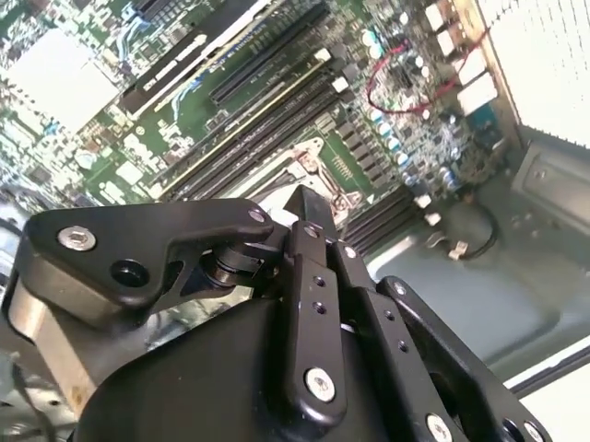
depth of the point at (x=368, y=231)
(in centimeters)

Around 30.5 centimeters.

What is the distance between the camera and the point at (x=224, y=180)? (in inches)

About 10.3 inches.

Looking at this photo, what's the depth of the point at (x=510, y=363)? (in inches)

Somewhere near 7.9 inches.

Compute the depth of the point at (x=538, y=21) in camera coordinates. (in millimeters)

The depth is 169 millimeters.

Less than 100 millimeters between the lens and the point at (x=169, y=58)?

No

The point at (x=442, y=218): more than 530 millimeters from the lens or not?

No

